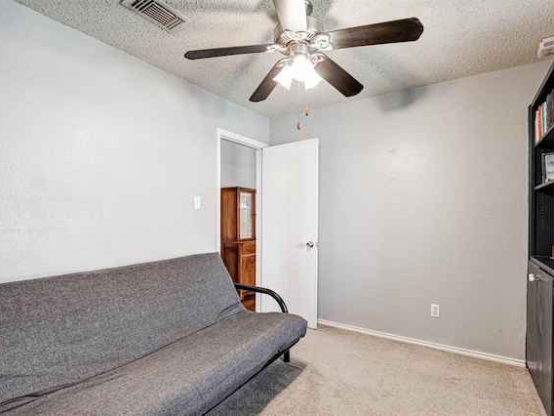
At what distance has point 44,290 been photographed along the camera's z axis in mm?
1622

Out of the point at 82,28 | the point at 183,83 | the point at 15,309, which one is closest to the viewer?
the point at 15,309

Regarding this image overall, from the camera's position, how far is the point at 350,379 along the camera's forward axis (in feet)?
7.49

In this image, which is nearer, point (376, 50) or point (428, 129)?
point (376, 50)

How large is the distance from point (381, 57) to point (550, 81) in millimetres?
1035

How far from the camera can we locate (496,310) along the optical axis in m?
2.61

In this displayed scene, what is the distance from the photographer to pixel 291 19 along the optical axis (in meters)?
1.45

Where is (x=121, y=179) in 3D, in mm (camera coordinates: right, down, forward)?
(-1118, -207, 2213)

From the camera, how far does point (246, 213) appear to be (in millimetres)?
4780

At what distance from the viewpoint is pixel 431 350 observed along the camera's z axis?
9.22 feet

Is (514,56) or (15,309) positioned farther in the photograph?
(514,56)

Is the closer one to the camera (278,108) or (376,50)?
(376,50)

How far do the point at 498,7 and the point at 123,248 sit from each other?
2.78 metres

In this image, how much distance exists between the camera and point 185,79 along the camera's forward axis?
2.72 metres

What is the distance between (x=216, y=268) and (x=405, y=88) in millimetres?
2376

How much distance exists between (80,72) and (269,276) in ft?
8.59

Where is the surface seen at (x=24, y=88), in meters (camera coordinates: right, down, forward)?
(-1.44, -0.68, 1.74)

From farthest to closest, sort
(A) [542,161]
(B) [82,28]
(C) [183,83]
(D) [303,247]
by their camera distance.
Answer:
(D) [303,247] > (C) [183,83] > (A) [542,161] > (B) [82,28]

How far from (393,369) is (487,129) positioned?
2082 millimetres

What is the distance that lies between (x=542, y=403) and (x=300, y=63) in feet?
8.17

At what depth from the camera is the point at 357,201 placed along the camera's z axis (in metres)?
3.24

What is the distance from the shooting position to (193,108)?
2821 mm

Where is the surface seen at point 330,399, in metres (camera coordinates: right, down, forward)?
(0.34, 1.23, 2.02)
